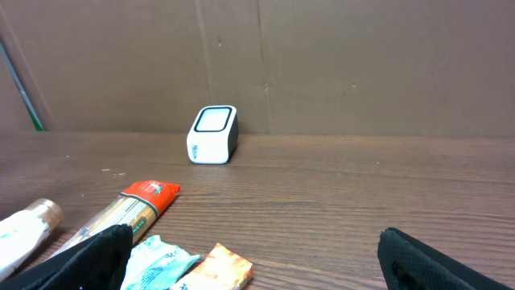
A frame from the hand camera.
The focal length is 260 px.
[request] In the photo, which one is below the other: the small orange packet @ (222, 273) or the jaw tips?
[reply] the small orange packet @ (222, 273)
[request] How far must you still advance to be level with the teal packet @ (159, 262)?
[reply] 13.7 centimeters
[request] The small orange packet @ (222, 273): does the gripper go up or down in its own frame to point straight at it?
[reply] down
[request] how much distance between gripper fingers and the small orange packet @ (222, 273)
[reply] 20.4 centimeters
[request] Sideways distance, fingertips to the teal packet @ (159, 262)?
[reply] left: 10.8 centimeters
